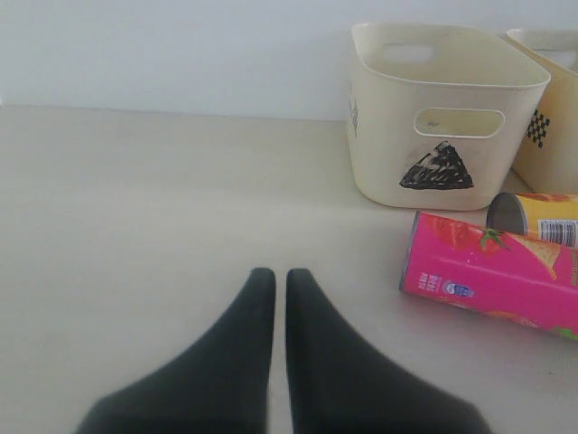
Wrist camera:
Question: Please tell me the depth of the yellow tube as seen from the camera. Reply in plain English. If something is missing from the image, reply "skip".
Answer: 37.4 centimeters or so.

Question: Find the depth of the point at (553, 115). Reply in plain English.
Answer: I'd say 47.6 centimeters.

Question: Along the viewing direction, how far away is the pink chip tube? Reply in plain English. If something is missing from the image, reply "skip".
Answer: The camera is 32.4 centimeters from the pink chip tube.

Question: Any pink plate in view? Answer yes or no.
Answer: no

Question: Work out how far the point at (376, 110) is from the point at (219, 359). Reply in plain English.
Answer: Estimated: 39.3 centimeters.

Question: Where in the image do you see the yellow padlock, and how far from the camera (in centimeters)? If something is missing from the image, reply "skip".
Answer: skip

